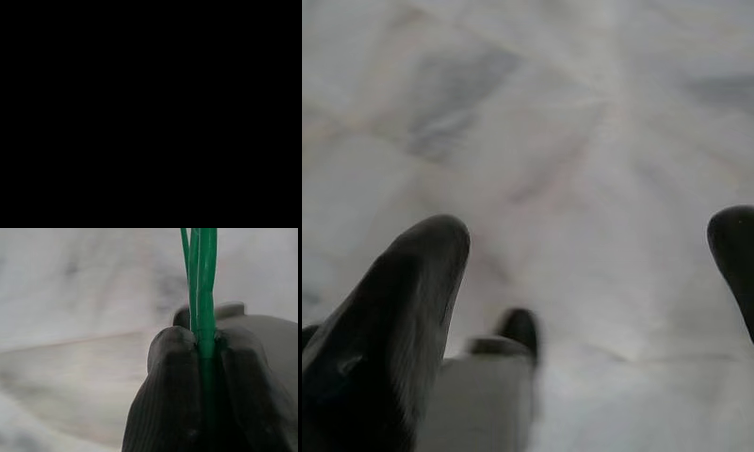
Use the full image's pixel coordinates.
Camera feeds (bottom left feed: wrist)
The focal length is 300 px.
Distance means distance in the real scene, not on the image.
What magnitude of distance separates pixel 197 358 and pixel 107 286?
55.8 centimetres

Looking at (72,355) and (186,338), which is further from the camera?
(72,355)

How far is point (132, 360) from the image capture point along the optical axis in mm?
634

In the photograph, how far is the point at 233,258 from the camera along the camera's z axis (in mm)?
568

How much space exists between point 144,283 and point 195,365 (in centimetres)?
54.5

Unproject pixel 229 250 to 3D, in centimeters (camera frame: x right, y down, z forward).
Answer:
(16.3, -18.0, 56.7)

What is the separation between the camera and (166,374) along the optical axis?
0.066m

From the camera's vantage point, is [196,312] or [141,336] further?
[141,336]

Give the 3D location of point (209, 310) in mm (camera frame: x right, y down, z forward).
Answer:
(19, -9, 89)

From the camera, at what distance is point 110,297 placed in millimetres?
614

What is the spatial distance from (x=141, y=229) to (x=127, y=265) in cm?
7.8

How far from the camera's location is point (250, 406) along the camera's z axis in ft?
0.192

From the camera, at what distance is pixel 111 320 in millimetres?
623

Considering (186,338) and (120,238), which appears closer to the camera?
(186,338)

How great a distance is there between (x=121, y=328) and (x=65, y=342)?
4.96 inches

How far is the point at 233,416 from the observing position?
2.41 inches

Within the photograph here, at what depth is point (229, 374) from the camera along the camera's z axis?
0.066 metres
